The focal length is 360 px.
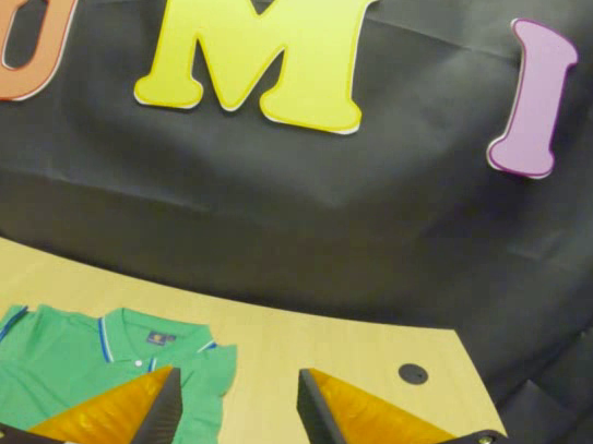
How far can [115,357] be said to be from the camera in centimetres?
38.5

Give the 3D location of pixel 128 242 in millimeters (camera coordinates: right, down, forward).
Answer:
(-295, 42, 568)

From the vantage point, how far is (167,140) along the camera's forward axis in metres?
0.50

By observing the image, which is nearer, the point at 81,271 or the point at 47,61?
the point at 47,61

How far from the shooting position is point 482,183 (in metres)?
0.51

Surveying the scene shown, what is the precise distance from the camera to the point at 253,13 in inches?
17.19

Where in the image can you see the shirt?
[58,364]

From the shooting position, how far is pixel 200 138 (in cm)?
50.1

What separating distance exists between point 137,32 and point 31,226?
47.3 cm

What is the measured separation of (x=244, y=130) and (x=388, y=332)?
0.47m

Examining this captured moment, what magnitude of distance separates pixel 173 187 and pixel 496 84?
55.7 centimetres

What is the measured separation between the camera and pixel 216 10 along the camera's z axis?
432mm

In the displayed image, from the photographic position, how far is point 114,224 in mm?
552

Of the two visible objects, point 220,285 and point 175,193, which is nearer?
point 175,193

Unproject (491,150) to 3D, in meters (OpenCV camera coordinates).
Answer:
(0.317, -0.127, 0.489)

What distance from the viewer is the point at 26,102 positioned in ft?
1.51

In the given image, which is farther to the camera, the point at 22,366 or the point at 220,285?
the point at 220,285

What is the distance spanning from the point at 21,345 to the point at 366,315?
1.923ft
